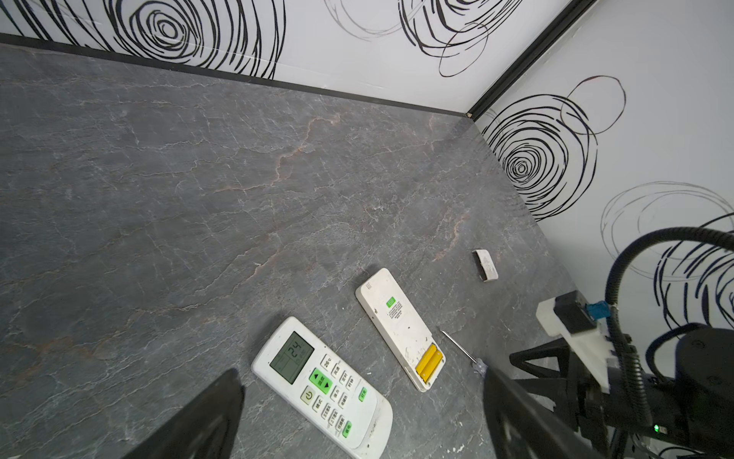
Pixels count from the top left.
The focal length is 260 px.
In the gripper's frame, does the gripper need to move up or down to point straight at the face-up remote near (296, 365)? down
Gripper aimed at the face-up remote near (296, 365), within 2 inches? nope
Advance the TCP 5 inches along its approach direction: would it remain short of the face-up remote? nope
